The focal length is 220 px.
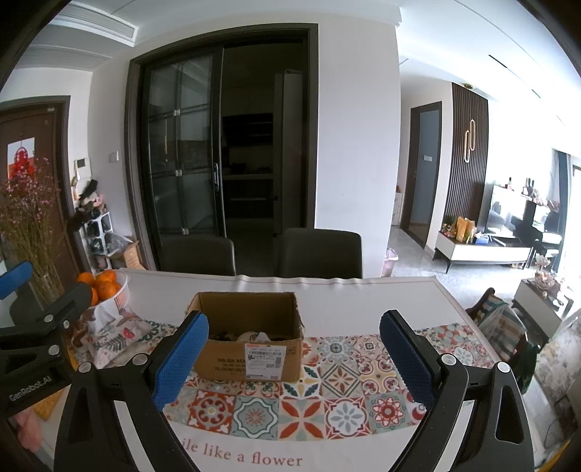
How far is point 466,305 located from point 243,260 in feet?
7.942

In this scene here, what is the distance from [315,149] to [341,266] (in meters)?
0.860

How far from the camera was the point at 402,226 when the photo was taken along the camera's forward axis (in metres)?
3.647

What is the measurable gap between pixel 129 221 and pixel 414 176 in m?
4.063

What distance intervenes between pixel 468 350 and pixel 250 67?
11.073 feet

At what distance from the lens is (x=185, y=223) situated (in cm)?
176.5

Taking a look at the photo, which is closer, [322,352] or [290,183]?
[322,352]

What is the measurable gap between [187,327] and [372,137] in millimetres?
1612

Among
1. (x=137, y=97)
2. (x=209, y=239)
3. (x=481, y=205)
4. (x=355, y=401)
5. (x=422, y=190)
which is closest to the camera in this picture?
(x=355, y=401)

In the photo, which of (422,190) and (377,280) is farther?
(422,190)

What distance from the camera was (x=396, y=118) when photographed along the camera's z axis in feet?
4.186

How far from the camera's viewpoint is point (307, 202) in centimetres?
157.0

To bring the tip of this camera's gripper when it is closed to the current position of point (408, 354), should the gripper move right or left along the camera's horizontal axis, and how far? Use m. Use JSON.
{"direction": "right", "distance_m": 0.048}

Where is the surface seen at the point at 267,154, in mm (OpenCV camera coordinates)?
(-407, -1454, 3194)

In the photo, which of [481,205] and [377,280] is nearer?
[377,280]

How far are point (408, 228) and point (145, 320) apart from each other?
398.7cm

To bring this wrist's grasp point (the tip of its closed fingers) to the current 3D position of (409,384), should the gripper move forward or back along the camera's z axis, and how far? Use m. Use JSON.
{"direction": "back", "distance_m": 0.055}

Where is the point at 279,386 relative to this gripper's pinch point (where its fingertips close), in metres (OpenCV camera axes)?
(-0.032, 0.265, 0.300)

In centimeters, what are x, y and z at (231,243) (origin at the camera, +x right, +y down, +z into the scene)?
(-25.1, -2.6, 88.2)

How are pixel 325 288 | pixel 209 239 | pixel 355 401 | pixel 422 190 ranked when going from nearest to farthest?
pixel 355 401, pixel 325 288, pixel 209 239, pixel 422 190

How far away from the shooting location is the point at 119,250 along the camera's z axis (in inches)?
60.30

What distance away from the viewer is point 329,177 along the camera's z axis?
58.10 inches

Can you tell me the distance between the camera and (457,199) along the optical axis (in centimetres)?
222.4

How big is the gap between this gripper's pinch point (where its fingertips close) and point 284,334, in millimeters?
468

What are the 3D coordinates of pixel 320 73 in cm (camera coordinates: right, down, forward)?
(18.0, -119.1, 115.4)

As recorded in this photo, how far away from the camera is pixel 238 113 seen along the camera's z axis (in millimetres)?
2954

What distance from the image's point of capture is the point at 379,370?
457 mm
